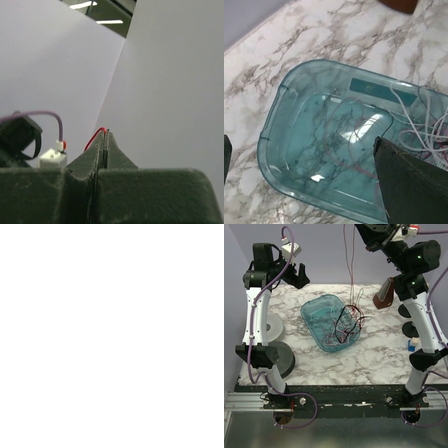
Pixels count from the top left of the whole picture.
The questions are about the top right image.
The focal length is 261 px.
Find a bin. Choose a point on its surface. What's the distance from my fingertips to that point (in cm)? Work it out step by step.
Where the fingertips would meet: pixel (300, 144), depth ≈ 14.9 cm
Bin: pixel (271, 141), depth ≈ 45.3 cm
Forward = object depth - fingertip depth = 45.3 - 14.9 = 30.4 cm
Right of the fingertips ≈ -6.4 cm
Down from the fingertips ≈ 3.4 cm
Straight-line distance = √(forward² + right² + down²) = √(30.4² + (-6.4)² + 3.4²) = 31.3 cm
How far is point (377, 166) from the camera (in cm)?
14.7
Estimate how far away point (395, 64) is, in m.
0.57
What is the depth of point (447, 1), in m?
0.61
